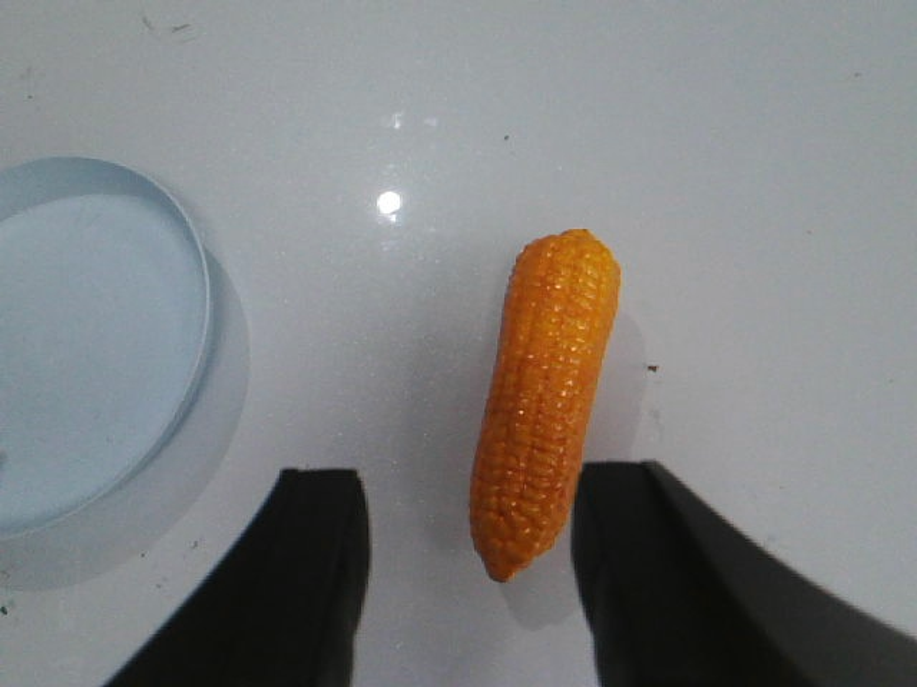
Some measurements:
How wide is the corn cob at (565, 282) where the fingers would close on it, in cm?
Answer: approximately 3.7cm
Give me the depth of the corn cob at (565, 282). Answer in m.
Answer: approximately 0.266m
